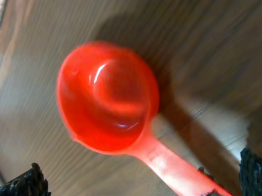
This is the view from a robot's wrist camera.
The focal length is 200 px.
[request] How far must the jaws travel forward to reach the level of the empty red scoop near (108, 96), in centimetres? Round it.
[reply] 6 centimetres.
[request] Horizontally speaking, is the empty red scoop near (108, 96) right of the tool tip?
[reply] No.
